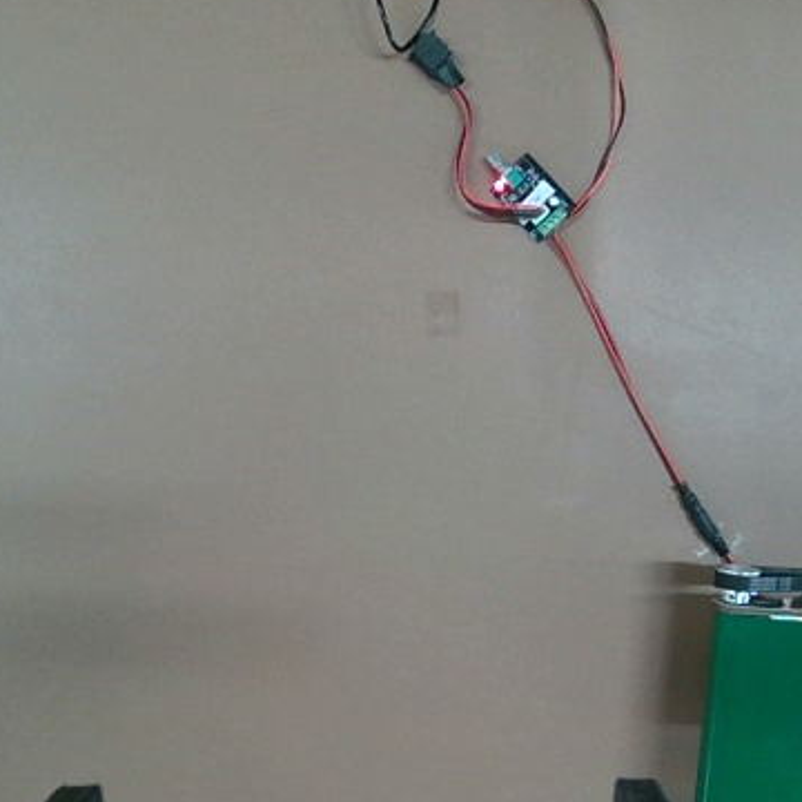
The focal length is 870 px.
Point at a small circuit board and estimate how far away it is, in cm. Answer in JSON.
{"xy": [524, 186], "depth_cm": 56.5}
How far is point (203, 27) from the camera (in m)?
0.56
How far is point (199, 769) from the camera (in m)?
0.61
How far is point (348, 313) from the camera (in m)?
0.58
